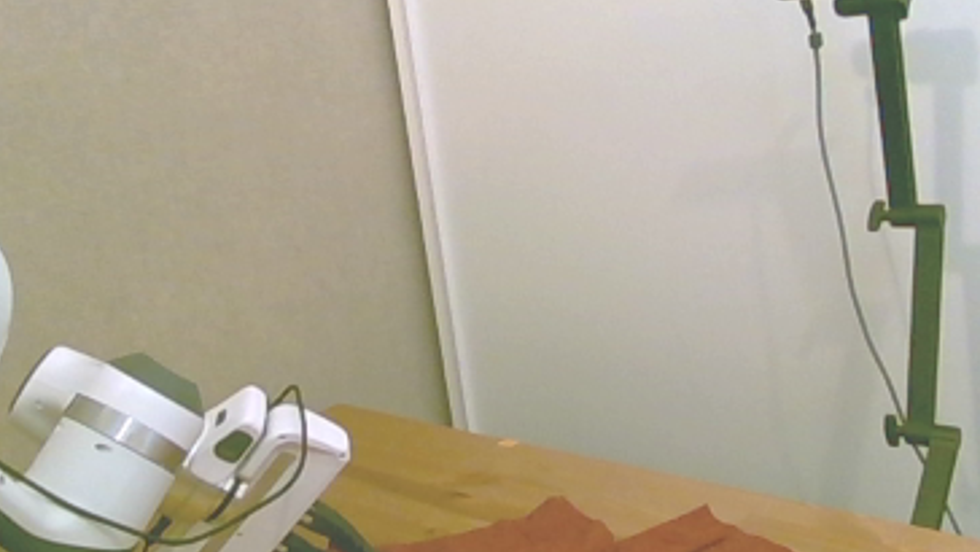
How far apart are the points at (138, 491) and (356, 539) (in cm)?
24.8
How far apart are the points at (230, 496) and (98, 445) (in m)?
0.165
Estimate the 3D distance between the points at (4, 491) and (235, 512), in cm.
26.1
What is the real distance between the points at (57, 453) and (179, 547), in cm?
19.8
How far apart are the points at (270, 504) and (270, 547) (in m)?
0.046
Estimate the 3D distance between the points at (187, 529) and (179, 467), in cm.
14.4
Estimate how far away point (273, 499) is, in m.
0.921
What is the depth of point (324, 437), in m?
0.904
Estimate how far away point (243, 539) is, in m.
0.933
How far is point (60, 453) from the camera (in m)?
0.763
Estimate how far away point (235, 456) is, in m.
0.881
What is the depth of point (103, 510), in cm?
75.4
